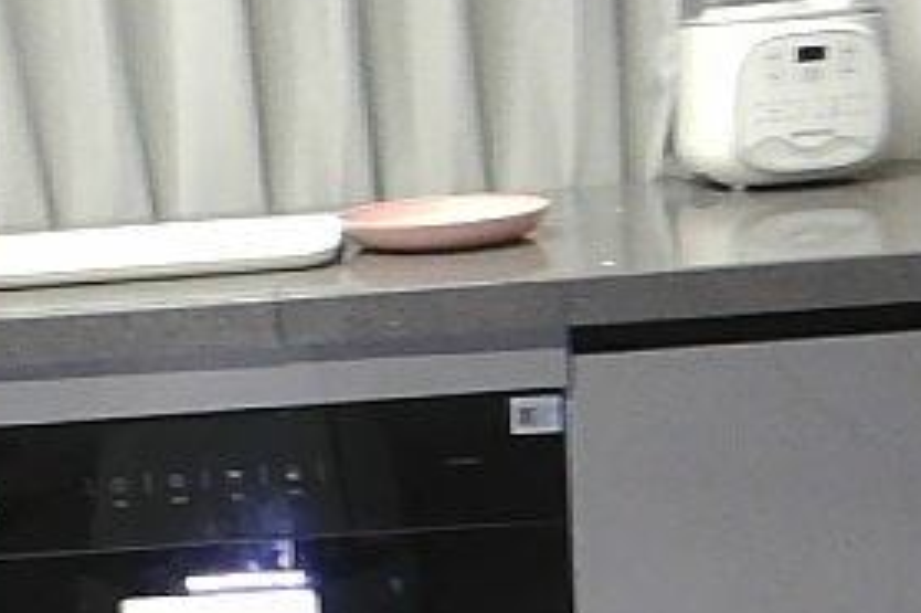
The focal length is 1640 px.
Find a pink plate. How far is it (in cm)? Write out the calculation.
Location: (462, 220)
Endpoints: (346, 230), (541, 215)
Apparent size = √((541 - 346)² + (230 - 215)²) = 196 px
Physical size ≈ 17.2 cm
Distance from the camera = focal length · physical size / apparent size = 1640 · 17.2 / 196 = 143.9 cm
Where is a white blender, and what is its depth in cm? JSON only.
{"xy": [780, 101], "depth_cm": 162.7}
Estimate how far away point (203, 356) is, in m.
1.290
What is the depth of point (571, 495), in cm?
132.7
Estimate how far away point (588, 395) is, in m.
1.298
